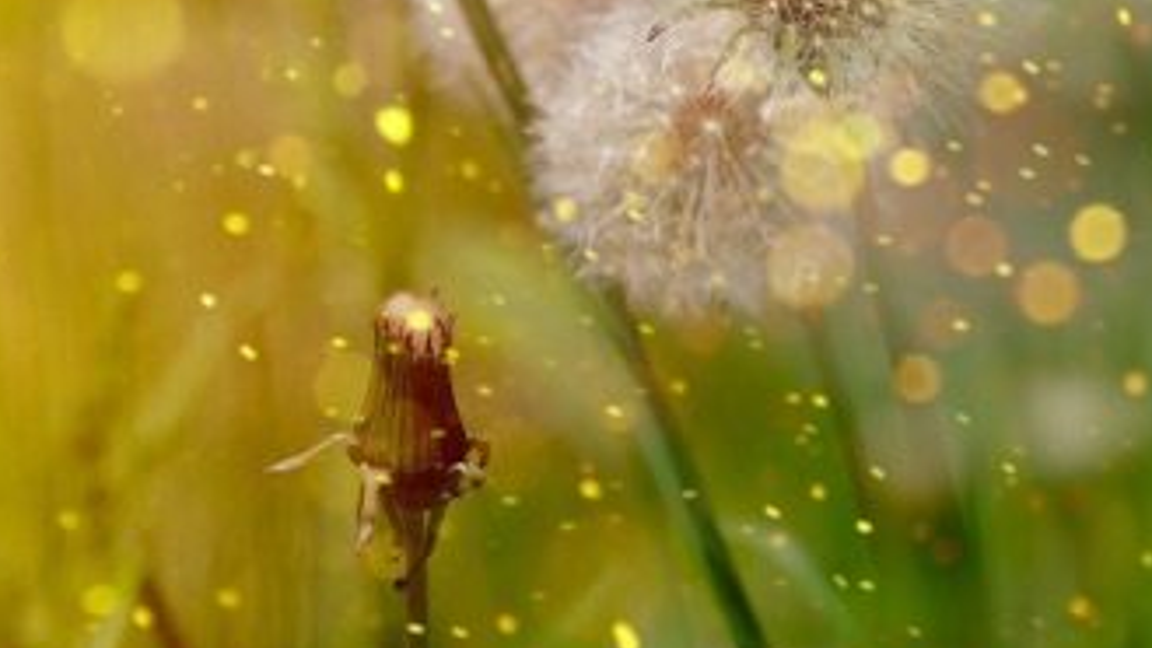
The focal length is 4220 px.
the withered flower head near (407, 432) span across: 1.8 centimeters
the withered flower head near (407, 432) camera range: 35.0 centimeters
